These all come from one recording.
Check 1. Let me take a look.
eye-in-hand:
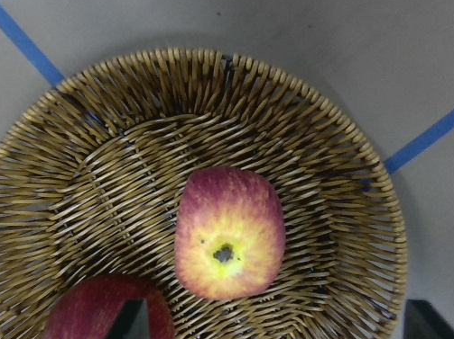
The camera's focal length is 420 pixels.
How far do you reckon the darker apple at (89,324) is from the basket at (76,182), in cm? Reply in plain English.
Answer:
7.6 centimetres
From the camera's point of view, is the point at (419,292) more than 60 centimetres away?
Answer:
No
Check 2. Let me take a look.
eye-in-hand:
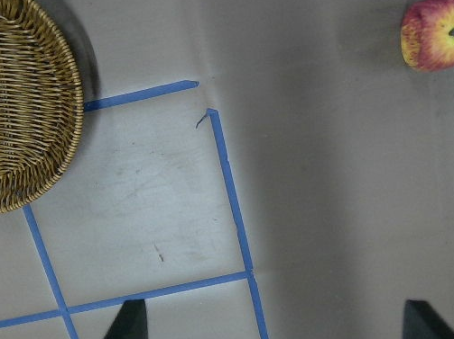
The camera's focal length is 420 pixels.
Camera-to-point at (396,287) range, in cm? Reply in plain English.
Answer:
The point at (396,287) sits about 50.5 centimetres away.
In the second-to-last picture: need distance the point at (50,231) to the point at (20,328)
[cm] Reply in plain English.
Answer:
Approximately 5.6 centimetres.
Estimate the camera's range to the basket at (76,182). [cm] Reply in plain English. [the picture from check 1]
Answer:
Depth: 23.3 centimetres.
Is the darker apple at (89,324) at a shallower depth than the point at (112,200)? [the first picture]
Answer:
Yes
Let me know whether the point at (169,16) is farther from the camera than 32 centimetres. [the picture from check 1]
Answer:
No
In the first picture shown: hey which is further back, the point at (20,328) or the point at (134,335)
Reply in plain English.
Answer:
I think the point at (20,328).
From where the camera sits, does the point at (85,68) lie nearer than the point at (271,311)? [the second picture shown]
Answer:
Yes
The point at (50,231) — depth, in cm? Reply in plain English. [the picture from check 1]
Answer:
23.9 centimetres from the camera.
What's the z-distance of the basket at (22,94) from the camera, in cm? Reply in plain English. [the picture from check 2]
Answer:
About 44.2 centimetres.
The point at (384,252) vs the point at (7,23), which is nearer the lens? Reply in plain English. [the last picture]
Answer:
Closer: the point at (7,23)
